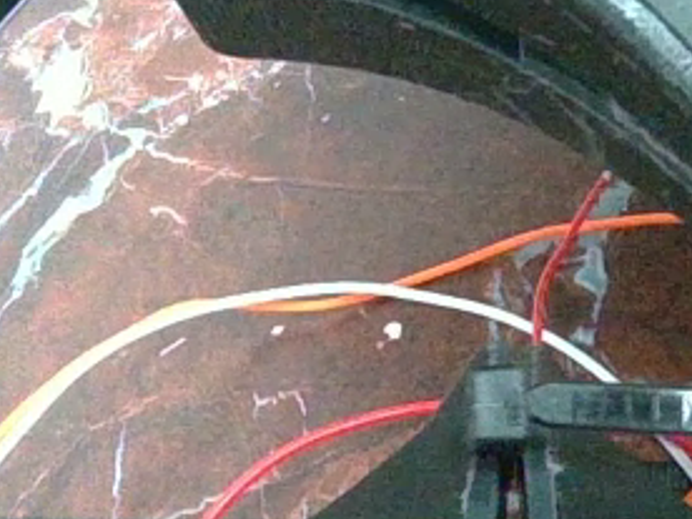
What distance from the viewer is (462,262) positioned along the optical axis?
0.182 metres

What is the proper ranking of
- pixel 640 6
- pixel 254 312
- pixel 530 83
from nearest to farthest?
pixel 640 6 → pixel 530 83 → pixel 254 312

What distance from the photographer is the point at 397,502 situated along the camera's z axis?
87mm

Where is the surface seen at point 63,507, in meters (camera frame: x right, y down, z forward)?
(-0.053, 0.047, 0.199)

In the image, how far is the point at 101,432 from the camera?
203mm

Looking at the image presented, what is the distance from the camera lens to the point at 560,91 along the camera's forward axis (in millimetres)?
101

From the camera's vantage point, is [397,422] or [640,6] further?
[397,422]

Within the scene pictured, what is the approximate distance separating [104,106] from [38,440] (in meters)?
0.082

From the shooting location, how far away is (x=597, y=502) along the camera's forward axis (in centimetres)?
8.4

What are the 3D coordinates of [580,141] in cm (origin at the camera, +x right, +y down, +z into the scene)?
(2.6, -1.3, 10.8)

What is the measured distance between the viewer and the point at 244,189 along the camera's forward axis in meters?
0.215

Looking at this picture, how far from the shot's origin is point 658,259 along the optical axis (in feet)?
0.541

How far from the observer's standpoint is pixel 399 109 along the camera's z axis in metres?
0.206

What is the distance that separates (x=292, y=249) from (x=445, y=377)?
46 mm

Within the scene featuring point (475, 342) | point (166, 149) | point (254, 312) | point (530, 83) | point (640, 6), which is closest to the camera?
point (640, 6)

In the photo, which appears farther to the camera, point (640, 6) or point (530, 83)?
point (530, 83)

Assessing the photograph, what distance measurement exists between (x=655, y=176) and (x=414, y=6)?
0.103 feet

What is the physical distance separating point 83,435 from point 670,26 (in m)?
0.156

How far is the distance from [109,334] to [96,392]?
0.012m

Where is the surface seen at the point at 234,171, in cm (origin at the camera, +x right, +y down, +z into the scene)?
(-2.3, -1.9, 21.8)

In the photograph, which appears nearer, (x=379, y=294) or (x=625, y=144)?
(x=625, y=144)

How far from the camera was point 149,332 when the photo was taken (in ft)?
0.685

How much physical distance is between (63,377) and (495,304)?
93mm
